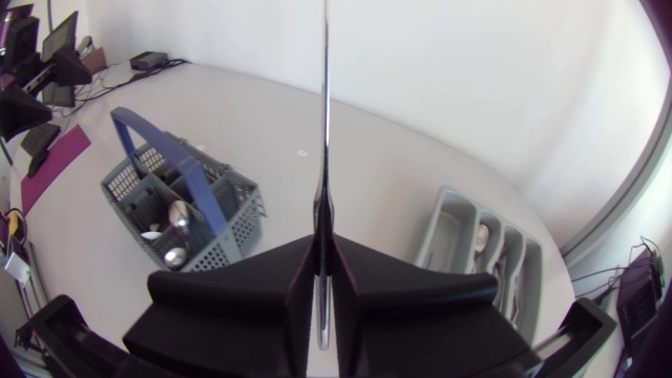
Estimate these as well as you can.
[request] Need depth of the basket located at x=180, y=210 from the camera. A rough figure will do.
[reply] 24cm
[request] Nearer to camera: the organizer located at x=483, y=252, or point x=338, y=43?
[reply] the organizer located at x=483, y=252
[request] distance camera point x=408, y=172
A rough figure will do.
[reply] 52cm
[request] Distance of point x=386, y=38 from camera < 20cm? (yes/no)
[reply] no
